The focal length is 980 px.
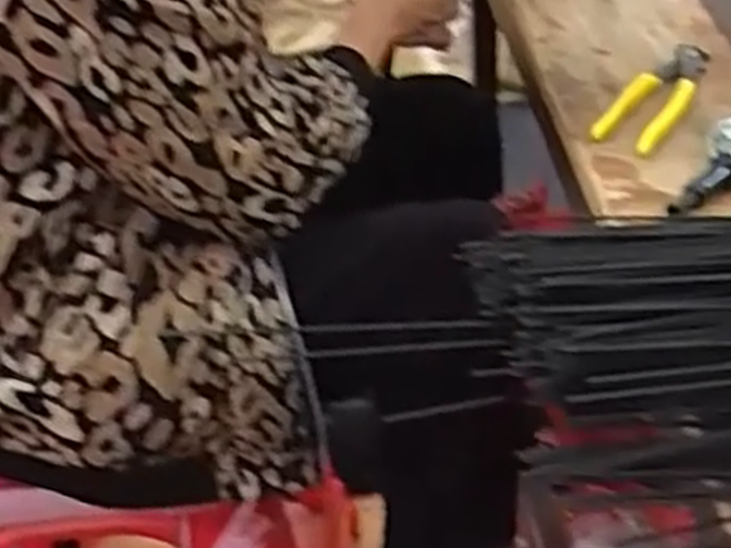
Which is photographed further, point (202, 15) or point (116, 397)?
point (116, 397)

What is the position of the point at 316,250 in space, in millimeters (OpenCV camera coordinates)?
(-32, -16, 803)

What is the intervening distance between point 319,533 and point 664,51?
845 millimetres

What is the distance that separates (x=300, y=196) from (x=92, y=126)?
0.144 m

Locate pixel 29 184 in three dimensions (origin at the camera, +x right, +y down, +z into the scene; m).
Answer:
(-0.211, -0.055, 0.735)

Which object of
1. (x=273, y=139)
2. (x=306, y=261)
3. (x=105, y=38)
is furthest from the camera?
(x=306, y=261)

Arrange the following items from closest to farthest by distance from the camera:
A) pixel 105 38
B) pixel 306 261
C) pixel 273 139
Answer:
pixel 105 38 → pixel 273 139 → pixel 306 261

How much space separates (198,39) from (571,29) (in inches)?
13.51

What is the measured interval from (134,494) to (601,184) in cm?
42.1

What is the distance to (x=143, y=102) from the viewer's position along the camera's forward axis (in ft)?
2.197

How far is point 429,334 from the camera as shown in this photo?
0.745m

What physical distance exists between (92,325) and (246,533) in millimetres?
282

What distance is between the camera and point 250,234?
2.481 feet

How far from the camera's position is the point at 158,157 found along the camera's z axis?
0.695 meters

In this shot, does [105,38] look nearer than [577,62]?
Yes

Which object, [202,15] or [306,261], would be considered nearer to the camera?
[202,15]

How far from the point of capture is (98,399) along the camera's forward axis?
734 mm

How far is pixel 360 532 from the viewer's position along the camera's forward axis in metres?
1.349

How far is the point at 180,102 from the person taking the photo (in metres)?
0.678

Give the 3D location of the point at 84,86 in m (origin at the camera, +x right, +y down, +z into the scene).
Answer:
(-0.158, -0.109, 0.663)

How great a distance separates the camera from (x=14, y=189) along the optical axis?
2.388 ft

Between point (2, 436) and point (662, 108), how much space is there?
1.707 ft

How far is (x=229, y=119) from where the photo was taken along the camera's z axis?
2.293 feet
